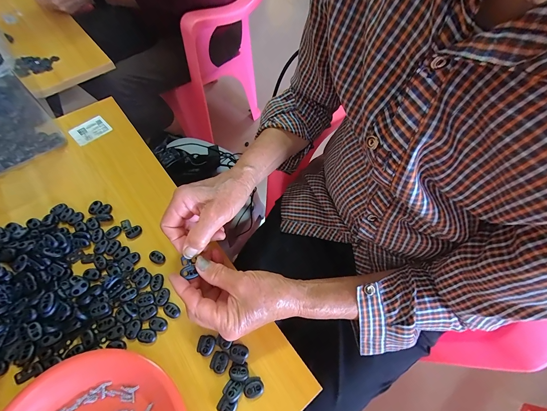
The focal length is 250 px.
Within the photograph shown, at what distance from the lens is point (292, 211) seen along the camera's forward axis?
439mm

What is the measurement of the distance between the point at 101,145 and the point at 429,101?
0.487 m

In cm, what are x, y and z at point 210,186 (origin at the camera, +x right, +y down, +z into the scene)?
(-7.3, -2.2, 29.2)

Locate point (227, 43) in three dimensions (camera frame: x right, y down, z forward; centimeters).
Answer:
(-14.4, -51.1, 79.3)

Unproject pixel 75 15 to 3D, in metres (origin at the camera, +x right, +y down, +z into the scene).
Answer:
(-0.494, -0.475, 0.629)

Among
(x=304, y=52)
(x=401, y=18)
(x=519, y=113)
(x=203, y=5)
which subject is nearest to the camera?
(x=519, y=113)

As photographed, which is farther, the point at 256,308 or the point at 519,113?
the point at 256,308

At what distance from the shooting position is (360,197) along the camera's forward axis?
13.20 inches

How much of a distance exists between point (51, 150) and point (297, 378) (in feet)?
1.671

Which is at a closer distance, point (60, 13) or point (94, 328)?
point (94, 328)

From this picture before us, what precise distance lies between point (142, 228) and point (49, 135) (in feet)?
0.817

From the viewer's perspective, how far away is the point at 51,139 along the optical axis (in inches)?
16.46

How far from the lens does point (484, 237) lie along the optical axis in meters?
0.257

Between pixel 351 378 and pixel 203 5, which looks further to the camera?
pixel 203 5

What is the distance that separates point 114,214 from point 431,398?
2.959 feet

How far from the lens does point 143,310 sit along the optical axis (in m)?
0.310

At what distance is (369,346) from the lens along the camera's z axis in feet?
1.017

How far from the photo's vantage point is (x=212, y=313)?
0.845 ft

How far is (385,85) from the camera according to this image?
0.208 meters

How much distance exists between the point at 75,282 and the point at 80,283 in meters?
0.014

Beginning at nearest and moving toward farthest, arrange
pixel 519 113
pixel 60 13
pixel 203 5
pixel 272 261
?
pixel 519 113
pixel 272 261
pixel 60 13
pixel 203 5

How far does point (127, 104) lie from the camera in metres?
0.645

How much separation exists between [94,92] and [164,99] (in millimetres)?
208
